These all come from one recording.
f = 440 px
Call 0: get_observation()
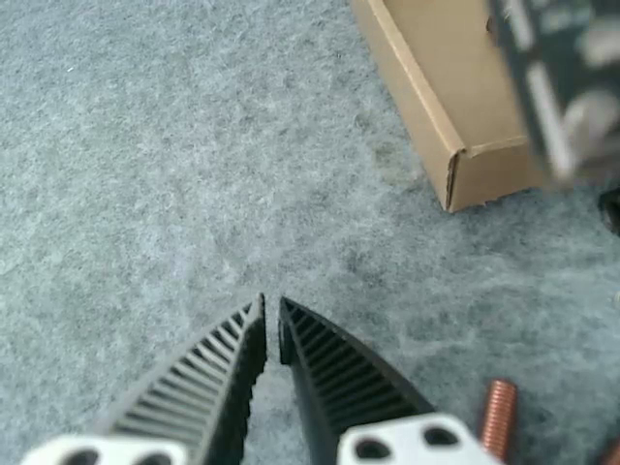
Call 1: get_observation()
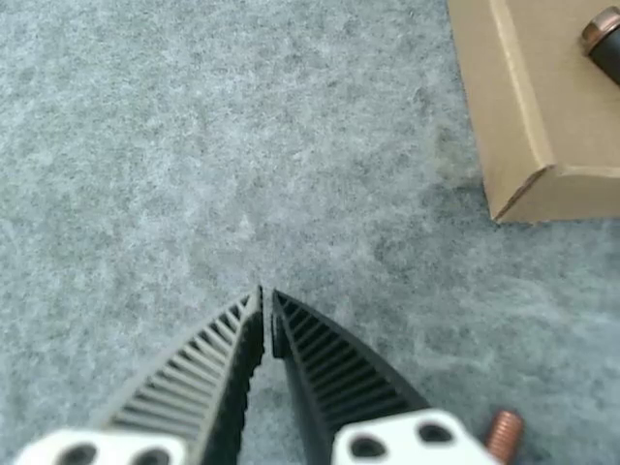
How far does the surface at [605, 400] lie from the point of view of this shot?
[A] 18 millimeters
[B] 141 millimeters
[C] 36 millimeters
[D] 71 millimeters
[B]
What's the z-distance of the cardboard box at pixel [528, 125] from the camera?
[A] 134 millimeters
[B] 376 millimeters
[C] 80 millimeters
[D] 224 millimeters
[A]
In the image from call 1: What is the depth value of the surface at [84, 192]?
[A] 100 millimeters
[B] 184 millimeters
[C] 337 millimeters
[B]
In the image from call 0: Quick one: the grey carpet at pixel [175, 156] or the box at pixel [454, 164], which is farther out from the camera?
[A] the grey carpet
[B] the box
[A]
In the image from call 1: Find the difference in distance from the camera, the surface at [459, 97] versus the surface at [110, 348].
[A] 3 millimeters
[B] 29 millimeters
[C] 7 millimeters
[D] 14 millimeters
[B]
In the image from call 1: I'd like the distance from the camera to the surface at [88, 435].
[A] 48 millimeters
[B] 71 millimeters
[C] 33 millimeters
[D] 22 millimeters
[B]
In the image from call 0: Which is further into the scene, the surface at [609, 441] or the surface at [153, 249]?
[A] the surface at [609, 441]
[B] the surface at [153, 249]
[B]
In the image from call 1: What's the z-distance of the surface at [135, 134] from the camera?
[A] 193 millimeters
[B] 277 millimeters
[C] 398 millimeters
[A]
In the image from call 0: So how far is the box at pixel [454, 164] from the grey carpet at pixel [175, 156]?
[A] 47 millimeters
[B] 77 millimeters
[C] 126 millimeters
[C]
